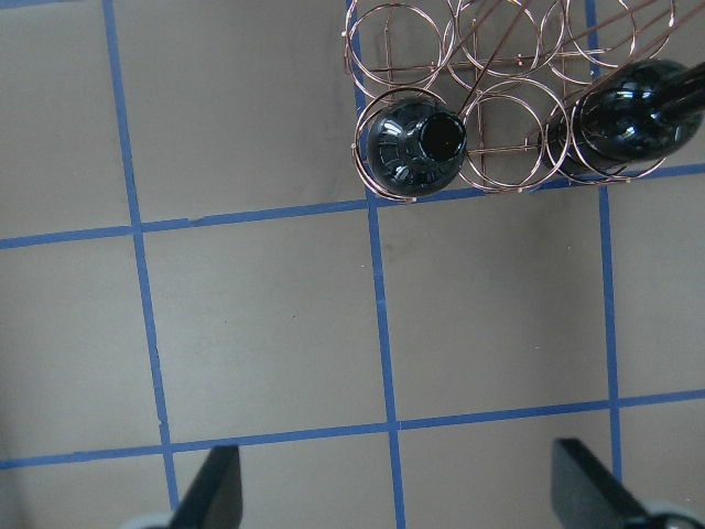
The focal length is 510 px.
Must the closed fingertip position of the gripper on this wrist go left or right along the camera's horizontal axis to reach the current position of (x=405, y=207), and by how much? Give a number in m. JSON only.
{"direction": "right", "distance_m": 0.038}

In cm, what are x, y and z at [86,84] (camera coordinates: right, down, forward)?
(-27.7, -17.9, 51.5)

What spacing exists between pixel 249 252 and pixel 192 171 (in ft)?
0.334

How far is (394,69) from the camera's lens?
512 millimetres

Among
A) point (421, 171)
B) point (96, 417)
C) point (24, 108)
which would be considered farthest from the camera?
point (96, 417)

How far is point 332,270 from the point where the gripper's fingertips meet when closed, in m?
0.379

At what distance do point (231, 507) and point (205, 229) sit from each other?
42.7 cm

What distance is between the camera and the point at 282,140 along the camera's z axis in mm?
520

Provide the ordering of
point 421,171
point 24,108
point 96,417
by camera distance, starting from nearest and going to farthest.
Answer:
point 421,171 < point 24,108 < point 96,417

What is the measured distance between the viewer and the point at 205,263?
0.533 meters

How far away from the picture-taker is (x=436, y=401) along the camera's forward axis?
1.796ft

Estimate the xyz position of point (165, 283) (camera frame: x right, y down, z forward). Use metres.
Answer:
(-0.203, 0.024, 0.535)

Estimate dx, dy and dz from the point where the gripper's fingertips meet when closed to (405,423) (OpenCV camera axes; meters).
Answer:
(0.040, 0.116, 0.390)

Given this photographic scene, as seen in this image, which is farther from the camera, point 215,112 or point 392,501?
point 392,501

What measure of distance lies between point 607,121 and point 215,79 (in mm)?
366

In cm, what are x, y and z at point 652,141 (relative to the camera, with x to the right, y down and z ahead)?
(19.6, -8.0, 33.9)

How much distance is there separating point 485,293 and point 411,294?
0.255 feet

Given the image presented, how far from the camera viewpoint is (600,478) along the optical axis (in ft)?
0.395

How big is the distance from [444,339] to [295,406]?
0.573ft

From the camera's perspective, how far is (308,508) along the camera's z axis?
56.0cm

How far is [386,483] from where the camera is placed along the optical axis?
1.827ft

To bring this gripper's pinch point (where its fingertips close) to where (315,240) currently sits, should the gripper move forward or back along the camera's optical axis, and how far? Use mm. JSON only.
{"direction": "forward", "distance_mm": 371}

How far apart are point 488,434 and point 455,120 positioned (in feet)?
1.296

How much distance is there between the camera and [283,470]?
21.89 inches

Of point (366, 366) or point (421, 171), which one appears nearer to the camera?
point (421, 171)

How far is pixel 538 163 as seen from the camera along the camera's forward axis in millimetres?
497
